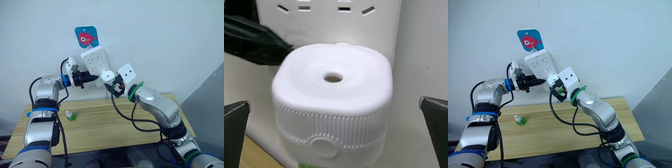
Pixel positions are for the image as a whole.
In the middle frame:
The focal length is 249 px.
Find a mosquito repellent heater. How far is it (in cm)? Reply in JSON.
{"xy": [332, 105], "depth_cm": 10.2}
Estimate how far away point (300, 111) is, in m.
0.104
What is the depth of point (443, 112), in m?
0.086
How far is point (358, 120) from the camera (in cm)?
10.0
